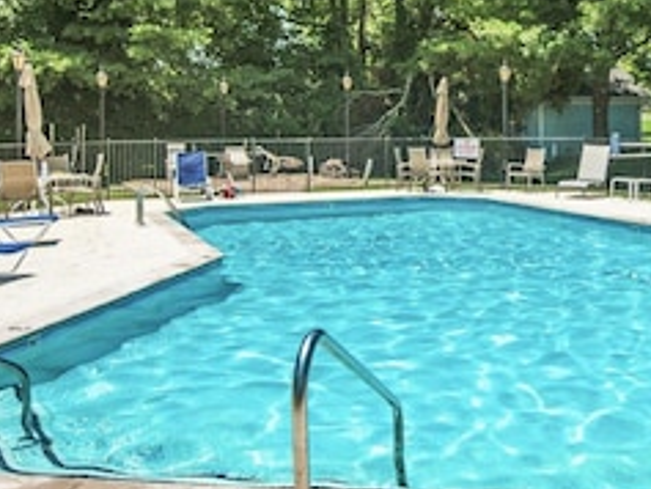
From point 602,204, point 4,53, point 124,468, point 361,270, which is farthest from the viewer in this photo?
point 4,53

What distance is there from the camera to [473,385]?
752 centimetres

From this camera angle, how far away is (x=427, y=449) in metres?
6.30

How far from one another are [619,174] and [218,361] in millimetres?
15386

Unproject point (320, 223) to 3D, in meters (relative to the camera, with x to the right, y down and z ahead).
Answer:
(-0.06, -0.41, 17.75)

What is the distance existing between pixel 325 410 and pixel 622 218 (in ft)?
29.6

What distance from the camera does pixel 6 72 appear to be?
24.7 metres

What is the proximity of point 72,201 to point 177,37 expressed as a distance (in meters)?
7.65

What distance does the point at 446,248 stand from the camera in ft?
47.0

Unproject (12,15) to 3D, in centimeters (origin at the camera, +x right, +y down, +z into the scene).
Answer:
(-767, -575, 2401)

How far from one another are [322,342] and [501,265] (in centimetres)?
934

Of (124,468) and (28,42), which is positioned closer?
(124,468)

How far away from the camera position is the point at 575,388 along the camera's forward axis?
23.8 feet

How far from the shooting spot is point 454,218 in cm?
1756

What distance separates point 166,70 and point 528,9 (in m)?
9.63

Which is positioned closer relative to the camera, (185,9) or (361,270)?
(361,270)

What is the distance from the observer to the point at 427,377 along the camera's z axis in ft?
25.6

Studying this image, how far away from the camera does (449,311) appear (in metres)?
10.0

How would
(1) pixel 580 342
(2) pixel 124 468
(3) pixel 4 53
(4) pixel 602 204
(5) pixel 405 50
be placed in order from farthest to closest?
(5) pixel 405 50, (3) pixel 4 53, (4) pixel 602 204, (1) pixel 580 342, (2) pixel 124 468

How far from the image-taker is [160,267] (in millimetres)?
10948

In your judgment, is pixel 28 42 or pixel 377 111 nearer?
pixel 28 42

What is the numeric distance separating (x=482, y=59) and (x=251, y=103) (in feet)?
24.4

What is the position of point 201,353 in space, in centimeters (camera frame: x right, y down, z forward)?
(-105, 93, 871)
